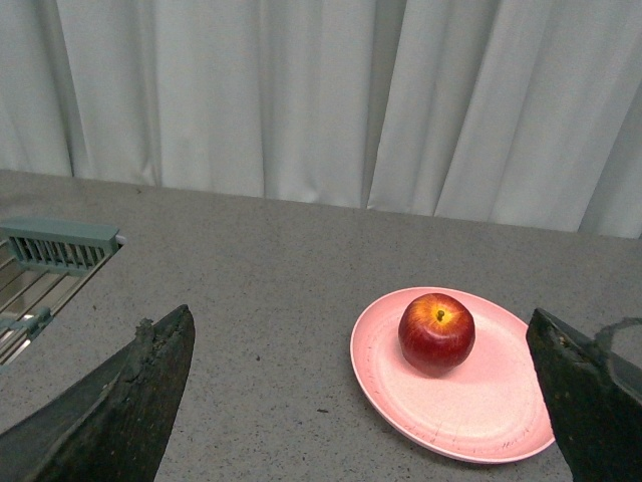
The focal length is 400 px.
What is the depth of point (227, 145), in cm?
73.0
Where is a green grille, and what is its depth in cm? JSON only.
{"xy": [50, 261], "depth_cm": 65.3}
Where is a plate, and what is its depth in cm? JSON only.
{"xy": [472, 407], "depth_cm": 40.5}
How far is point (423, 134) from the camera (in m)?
0.674
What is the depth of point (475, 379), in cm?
43.4
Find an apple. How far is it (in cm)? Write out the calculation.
Location: (435, 332)
Edges: (408, 361), (463, 305)
Size in pixels = √((463 − 408)² + (361 − 305)²) = 78 px
Actual size ≈ 8.2 cm
Distance = focal length × actual size ÷ size in pixels = 400 × 8.2 ÷ 78 = 42.1 cm
